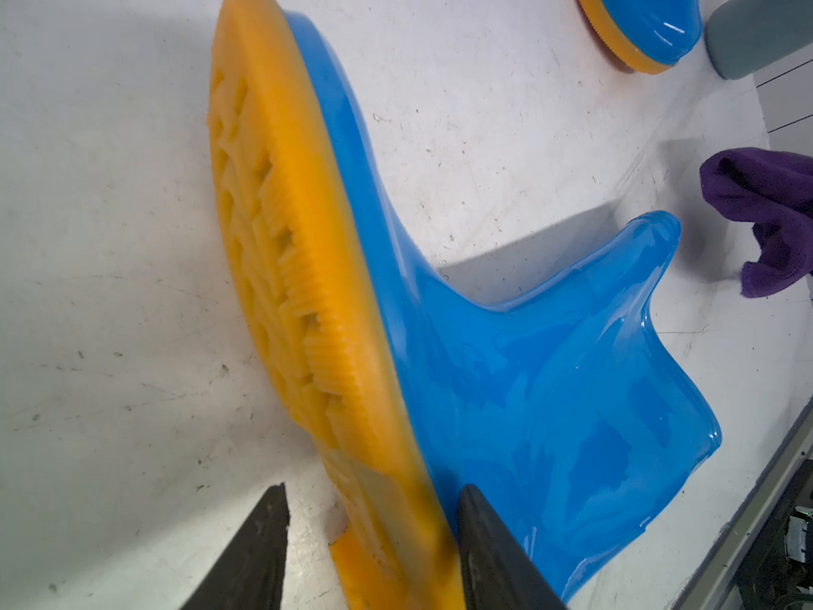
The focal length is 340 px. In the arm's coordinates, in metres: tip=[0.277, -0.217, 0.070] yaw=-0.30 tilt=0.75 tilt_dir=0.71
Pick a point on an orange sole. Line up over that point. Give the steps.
Orange sole: at (283, 265)
Where the gripper would land: (357, 498)
Error right in the picture ~ -0.027 m
Error up in the picture ~ 0.054 m
Picture right, in the arm's axes = (cos(yaw), sin(yaw)) = (cos(-0.30), sin(-0.30)) = (0.955, -0.296)
Picture up, in the arm's axes = (-sin(yaw), cos(yaw)) = (0.296, 0.955)
Move = error right * picture right + error up * picture up = -0.027 * (0.955, -0.296) + 0.054 * (0.296, 0.955) = (-0.010, 0.060) m
New position = tip + move = (0.277, -0.217) + (-0.010, 0.060) = (0.267, -0.157) m
Distance to move = sqrt((-0.010)**2 + 0.060**2) = 0.061 m
Lined up to begin with (within 0.02 m)? 0.061 >= 0.02, so no
